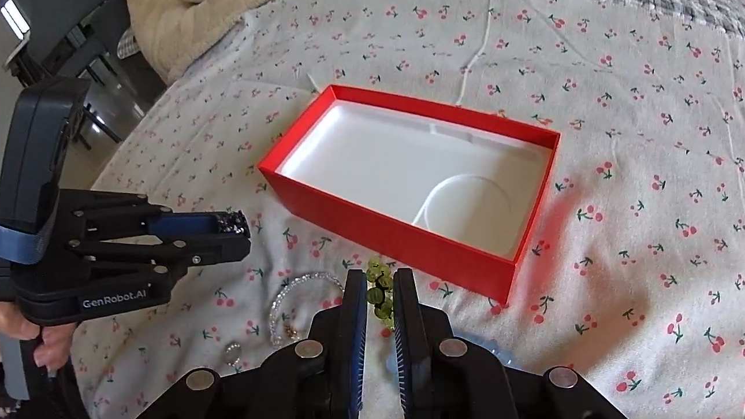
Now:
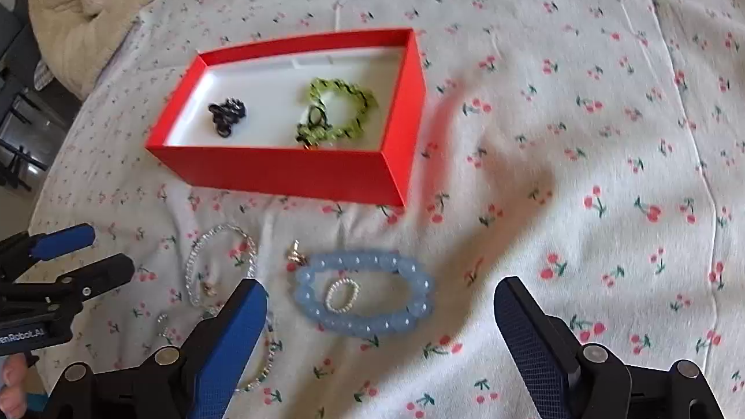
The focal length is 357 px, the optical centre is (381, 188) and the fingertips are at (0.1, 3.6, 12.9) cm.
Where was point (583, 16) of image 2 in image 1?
[693, 133]
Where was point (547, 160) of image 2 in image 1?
[644, 282]
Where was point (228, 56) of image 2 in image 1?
[359, 97]
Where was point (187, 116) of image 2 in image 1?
[305, 149]
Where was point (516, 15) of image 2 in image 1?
[635, 122]
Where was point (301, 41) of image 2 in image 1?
[442, 108]
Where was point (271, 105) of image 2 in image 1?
[400, 166]
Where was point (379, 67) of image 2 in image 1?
[520, 162]
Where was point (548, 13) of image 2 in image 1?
[664, 124]
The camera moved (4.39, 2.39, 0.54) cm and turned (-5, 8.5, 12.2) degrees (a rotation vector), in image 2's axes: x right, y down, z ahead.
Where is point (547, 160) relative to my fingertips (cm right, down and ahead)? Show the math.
Same point in image 1: (644, 282)
Lens distortion: too large to triangulate
Depth by eye ≈ 18.3 cm
Right of the camera ≈ 9.2 cm
Down from the camera ≈ -1.6 cm
Offset = (right, down, depth) - fingertips = (9.2, -1.6, 18.3) - (0.1, 3.6, 12.9) = (9.1, -5.2, 5.4) cm
Would closing now pinch that exact spot? no
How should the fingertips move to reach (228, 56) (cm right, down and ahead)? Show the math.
Same point in image 1: (359, 97)
Lens distortion: too large to triangulate
Depth by eye ≈ 24.4 cm
Right of the camera ≈ -11.8 cm
Down from the camera ≈ -10.2 cm
Offset = (right, down, depth) - fingertips = (-11.8, -10.2, 24.4) - (0.1, 3.6, 12.9) = (-11.9, -13.8, 11.5) cm
Would closing now pinch that exact spot? no
